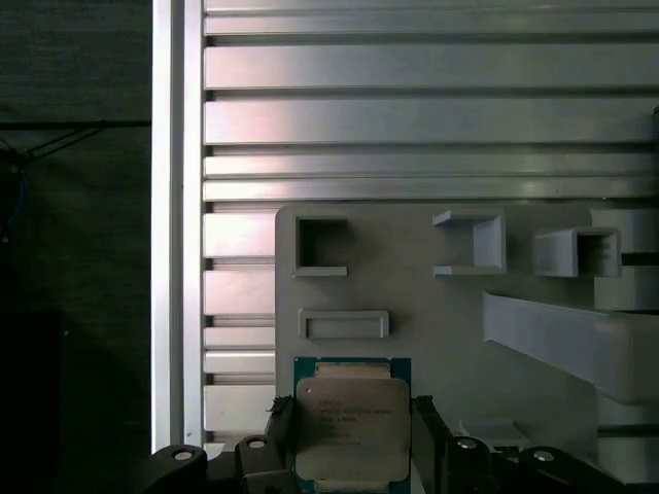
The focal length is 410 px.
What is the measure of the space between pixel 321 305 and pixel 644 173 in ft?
0.805

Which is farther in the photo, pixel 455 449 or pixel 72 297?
pixel 72 297

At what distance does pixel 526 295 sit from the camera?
0.277 m

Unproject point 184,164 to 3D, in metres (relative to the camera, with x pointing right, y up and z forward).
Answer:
(-0.101, 0.061, 0.288)

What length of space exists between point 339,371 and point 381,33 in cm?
24.3

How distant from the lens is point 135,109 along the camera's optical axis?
116.1 cm

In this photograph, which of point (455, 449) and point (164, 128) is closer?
point (455, 449)

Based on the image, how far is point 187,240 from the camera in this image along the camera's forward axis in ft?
0.938

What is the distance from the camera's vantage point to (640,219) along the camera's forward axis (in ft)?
0.931

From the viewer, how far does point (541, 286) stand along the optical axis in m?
0.277

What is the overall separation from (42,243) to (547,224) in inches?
50.31

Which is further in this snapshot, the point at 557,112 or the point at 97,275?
the point at 97,275

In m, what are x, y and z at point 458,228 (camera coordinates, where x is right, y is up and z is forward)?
(0.089, 0.015, 0.278)

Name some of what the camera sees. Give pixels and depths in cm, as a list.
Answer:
- cpu [349, 417]: 15.2 cm

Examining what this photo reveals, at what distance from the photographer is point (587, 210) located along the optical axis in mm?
281

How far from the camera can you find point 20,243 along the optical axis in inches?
44.62

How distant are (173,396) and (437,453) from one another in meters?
0.222

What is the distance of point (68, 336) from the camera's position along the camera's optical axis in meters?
1.118
